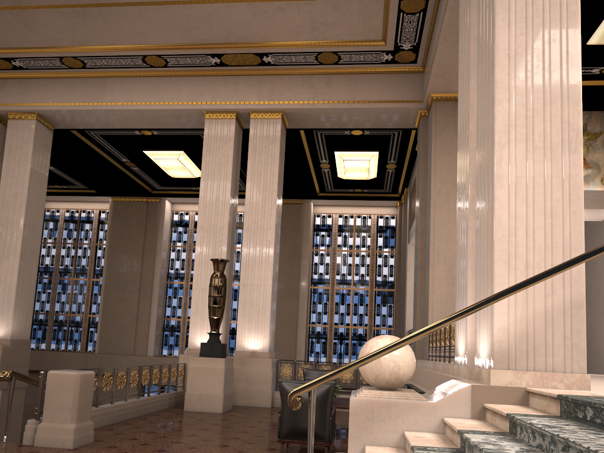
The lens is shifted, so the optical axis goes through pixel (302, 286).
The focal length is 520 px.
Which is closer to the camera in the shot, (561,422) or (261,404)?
(561,422)

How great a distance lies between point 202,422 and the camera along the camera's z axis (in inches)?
312

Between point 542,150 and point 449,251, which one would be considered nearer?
point 542,150

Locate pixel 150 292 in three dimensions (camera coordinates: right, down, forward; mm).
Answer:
(-5333, 236, 18316)

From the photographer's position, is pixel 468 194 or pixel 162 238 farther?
pixel 162 238

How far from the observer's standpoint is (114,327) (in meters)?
18.3

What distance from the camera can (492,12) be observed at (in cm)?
457

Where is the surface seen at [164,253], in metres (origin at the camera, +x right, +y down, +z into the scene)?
(-4.97, -1.18, 18.74)

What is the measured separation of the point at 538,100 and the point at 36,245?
452 inches

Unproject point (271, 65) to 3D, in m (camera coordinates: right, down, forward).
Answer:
(-0.66, -4.76, 11.23)

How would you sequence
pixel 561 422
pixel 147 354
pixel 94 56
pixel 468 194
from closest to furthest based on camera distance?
pixel 561 422 → pixel 468 194 → pixel 94 56 → pixel 147 354

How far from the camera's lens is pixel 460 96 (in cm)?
600

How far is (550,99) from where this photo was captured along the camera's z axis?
4.32 metres

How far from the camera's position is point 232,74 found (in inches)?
453

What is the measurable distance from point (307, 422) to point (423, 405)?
1.91m

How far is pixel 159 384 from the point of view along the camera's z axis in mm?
9301

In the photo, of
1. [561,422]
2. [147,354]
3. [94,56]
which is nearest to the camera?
[561,422]

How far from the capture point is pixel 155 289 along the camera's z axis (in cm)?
1835

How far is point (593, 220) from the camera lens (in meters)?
11.1

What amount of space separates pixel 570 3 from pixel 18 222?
11.5m

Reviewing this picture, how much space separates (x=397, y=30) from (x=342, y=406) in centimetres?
713

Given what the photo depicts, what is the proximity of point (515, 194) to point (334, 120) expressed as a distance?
813cm

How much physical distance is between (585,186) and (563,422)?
358 inches
